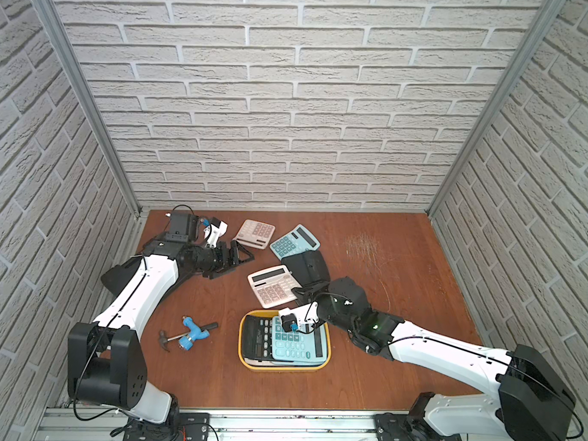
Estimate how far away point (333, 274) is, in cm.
104.6
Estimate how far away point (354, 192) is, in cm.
120.9
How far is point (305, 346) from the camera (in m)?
0.828
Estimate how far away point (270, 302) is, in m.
0.783
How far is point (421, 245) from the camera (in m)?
1.142
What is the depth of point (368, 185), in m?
1.184
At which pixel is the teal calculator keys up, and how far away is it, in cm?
(299, 240), 110.4 cm
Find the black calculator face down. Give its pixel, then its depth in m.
(312, 267), 1.014 m
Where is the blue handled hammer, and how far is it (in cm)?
(186, 341), 86.2 cm
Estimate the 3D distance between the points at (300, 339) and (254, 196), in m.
0.602
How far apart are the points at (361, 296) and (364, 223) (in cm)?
63.8
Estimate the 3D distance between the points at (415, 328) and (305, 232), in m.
0.582
